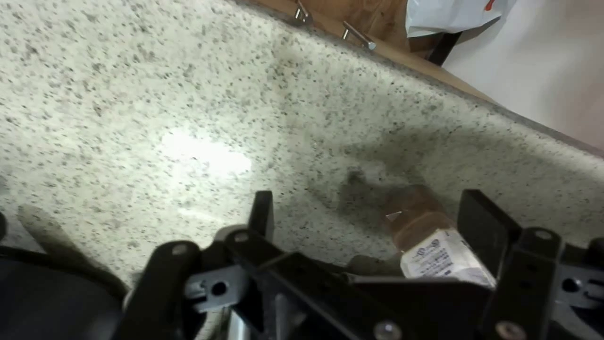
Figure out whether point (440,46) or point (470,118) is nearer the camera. Point (470,118).
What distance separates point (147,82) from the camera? 0.298 metres.
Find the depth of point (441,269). 0.278 metres.
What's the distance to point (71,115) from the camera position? 0.309 metres.
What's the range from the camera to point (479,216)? 0.143 metres.
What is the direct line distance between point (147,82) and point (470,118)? 0.302 metres.
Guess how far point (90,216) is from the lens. 0.367 metres.
